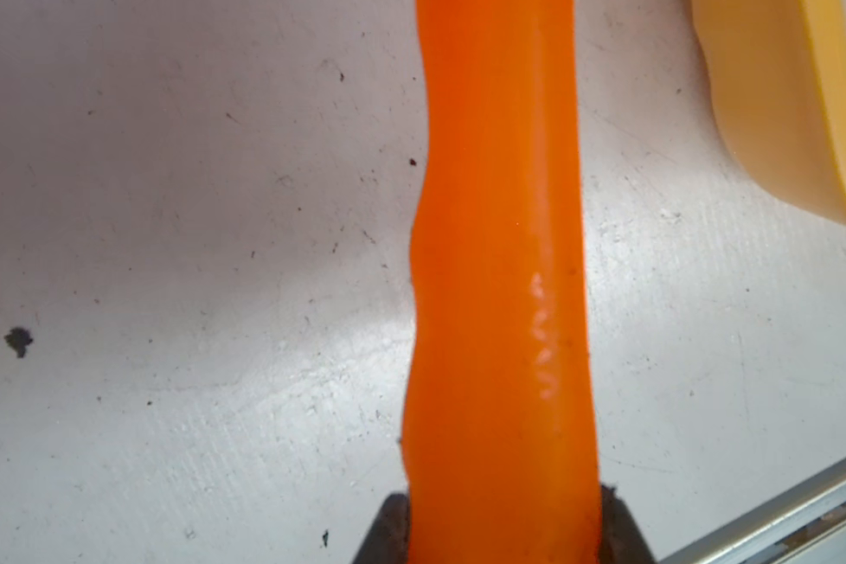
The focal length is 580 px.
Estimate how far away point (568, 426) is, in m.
0.072
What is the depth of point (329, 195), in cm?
16.4
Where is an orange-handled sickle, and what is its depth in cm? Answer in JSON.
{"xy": [500, 413], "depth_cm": 7.2}
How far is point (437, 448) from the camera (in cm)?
7.5
